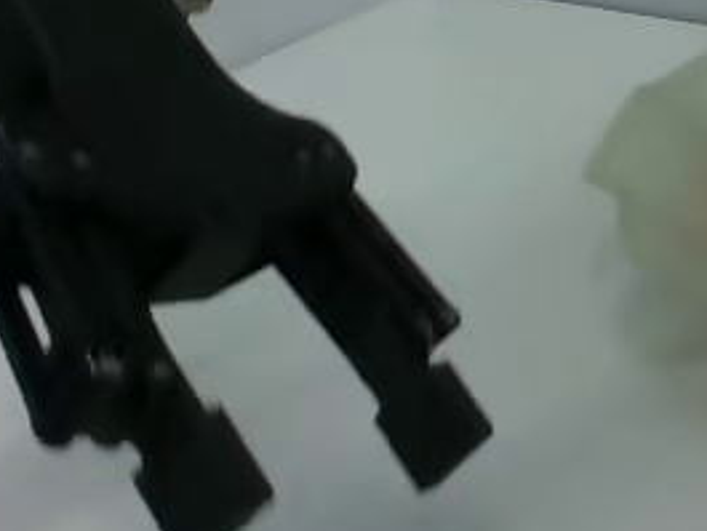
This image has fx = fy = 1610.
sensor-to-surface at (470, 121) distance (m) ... 0.750
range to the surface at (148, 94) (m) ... 0.350
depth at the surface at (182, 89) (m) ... 0.355
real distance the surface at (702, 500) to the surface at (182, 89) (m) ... 0.181
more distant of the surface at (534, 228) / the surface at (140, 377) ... surface at (534, 228)
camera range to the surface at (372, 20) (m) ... 0.960
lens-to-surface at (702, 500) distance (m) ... 0.430
